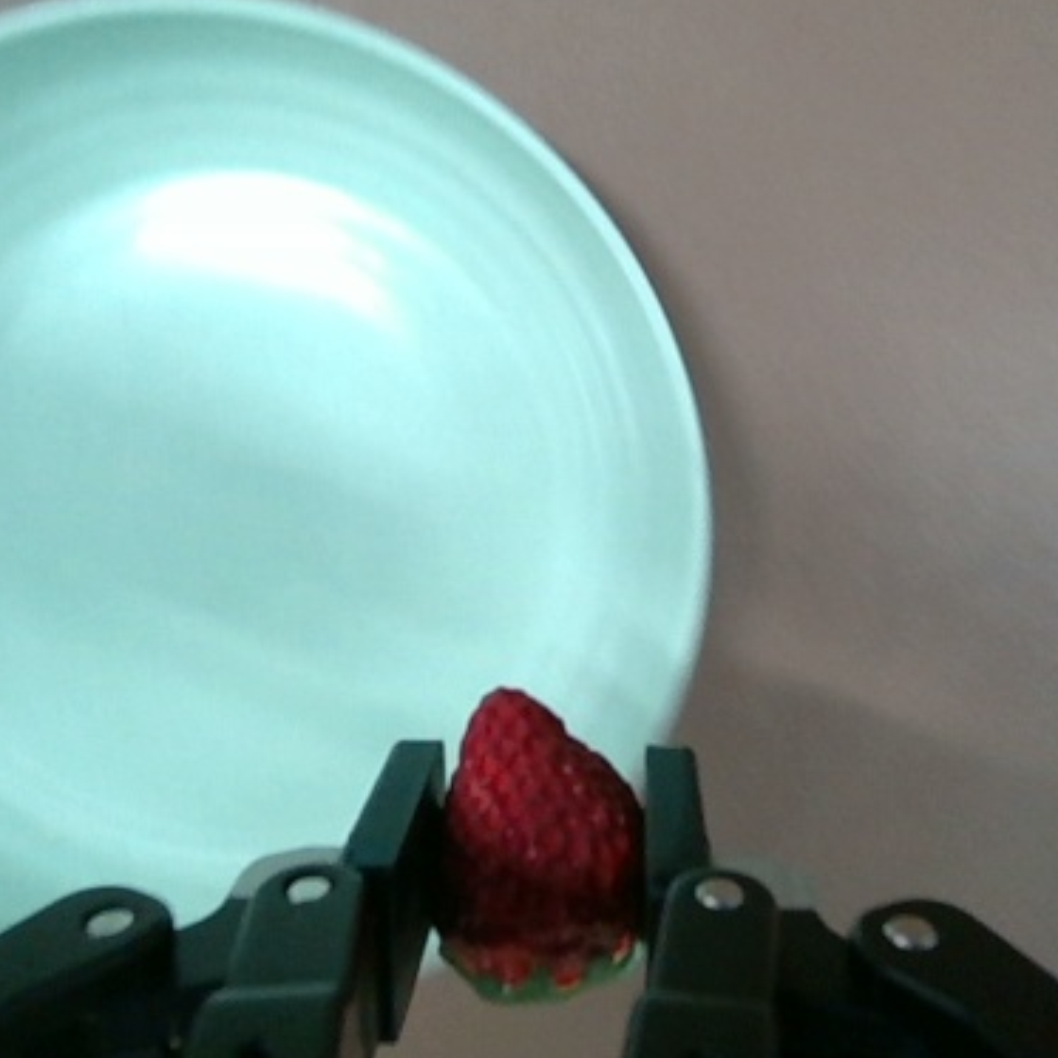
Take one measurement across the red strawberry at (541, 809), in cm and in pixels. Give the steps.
True size ~ 3.6 cm
Edge pixels: (541, 704), (541, 997)
Size in the image = 997 - 704 = 293 px
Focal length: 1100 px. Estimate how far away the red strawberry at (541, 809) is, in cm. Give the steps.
Depth = focal length * true size / size in the image = 1100 * 3.6 / 293 = 13.5 cm
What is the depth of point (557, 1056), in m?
0.250
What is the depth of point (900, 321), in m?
0.232
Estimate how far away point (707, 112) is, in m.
0.227
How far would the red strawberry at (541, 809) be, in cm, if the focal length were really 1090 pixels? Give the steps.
Depth = focal length * true size / size in the image = 1090 * 3.6 / 293 = 13.4 cm
